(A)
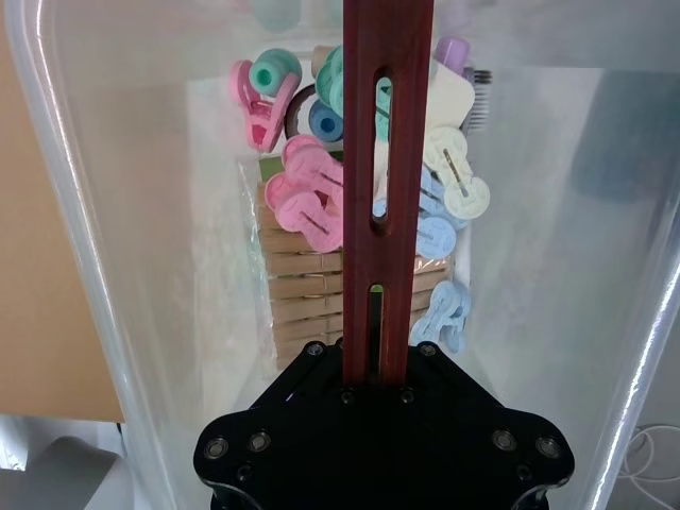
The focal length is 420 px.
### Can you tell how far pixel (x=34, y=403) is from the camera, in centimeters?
~46.4 cm

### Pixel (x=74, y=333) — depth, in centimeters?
~42.9 cm

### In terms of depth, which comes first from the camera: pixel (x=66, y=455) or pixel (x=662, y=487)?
pixel (x=66, y=455)

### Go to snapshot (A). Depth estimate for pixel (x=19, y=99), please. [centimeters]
~34.0 cm

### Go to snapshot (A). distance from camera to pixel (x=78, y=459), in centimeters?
~50.6 cm

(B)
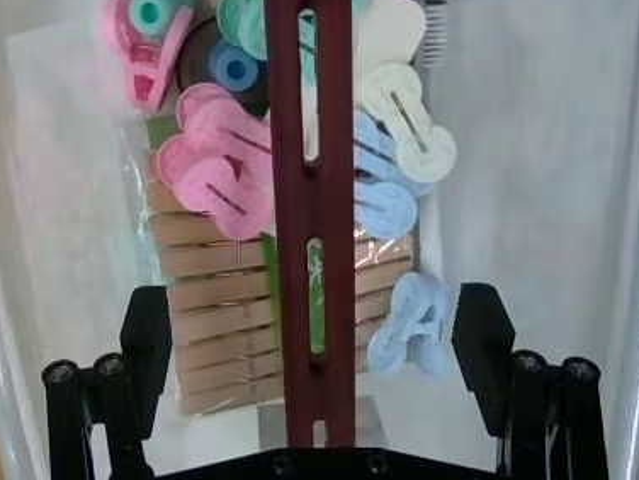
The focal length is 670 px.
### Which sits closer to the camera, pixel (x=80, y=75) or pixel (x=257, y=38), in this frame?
pixel (x=257, y=38)

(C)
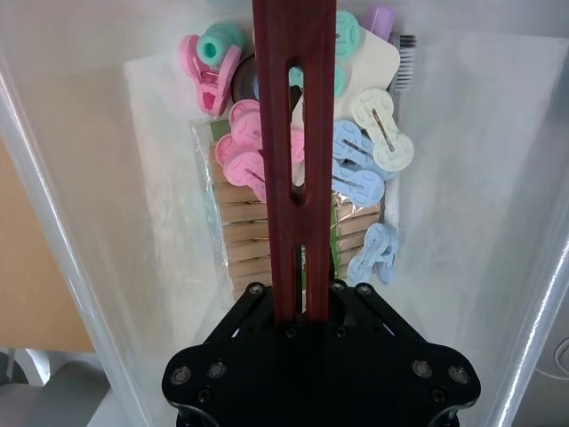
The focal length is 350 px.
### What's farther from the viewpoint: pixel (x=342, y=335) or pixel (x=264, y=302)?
pixel (x=264, y=302)

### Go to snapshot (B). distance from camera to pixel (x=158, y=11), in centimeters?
~28.1 cm

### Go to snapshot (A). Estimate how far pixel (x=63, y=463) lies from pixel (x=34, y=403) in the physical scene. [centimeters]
~9.1 cm

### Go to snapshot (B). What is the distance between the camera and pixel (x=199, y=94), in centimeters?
~27.8 cm

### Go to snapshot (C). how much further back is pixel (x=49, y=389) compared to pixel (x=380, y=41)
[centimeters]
~27.1 cm

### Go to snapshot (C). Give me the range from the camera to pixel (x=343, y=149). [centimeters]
~23.3 cm

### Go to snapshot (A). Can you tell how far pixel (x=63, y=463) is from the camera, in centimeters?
~49.5 cm

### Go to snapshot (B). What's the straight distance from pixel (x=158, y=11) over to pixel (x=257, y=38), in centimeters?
~5.2 cm

